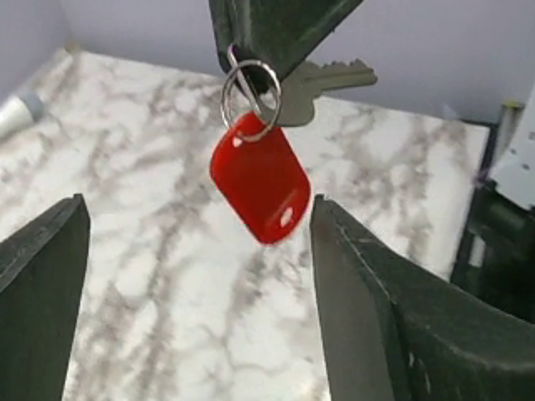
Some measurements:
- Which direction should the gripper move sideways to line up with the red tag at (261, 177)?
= right
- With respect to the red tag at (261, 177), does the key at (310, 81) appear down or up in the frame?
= up
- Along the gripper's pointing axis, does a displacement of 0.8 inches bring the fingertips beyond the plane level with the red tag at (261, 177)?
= yes
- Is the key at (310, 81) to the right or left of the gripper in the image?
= right
